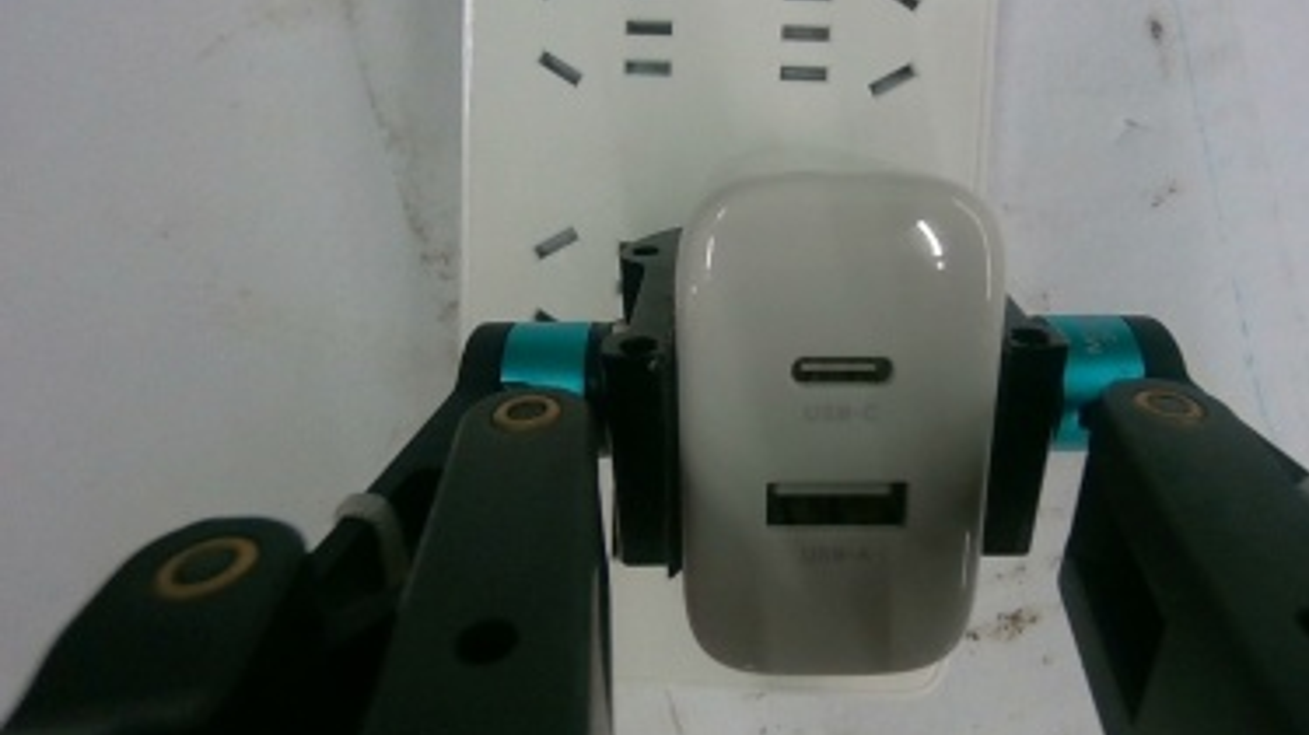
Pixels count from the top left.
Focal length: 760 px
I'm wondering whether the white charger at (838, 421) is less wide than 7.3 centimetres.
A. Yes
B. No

A

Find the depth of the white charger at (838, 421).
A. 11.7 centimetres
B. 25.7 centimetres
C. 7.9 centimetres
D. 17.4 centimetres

C

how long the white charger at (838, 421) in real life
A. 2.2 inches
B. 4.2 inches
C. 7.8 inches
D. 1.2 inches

A

